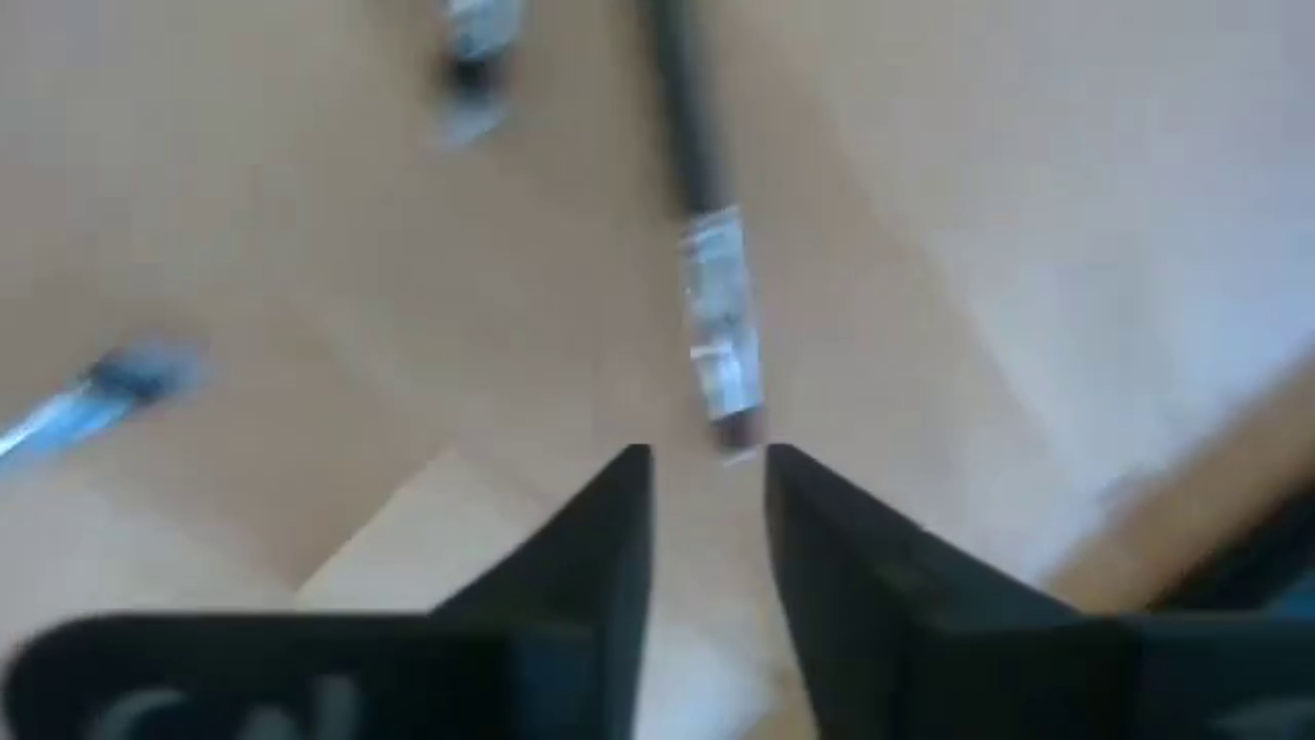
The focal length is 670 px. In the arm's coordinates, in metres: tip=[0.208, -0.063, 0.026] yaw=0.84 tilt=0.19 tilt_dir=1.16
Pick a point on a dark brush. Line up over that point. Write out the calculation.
Dark brush: pixel (714, 329)
Spot straight below the gripper: (675, 406)
Error right in the picture: about 0.007 m
Error up in the picture: about 0.017 m
Picture right, in the arm's axes = (cos(yaw), sin(yaw)) = (cos(0.84), sin(0.84)) = (0.667, 0.745)
Picture up, in the arm's axes = (-sin(yaw), cos(yaw)) = (-0.745, 0.667)
Move = error right * picture right + error up * picture up = 0.007 * (0.667, 0.745) + 0.017 * (-0.745, 0.667) = (-0.008, 0.017) m
Target = tip + move = (0.208, -0.063) + (-0.008, 0.017) = (0.200, -0.046) m
Length of the move = sqrt((-0.008)^2 + 0.017^2) = 0.019 m
Lined up already (within 0.02 m)? 0.019 < 0.02, so yes
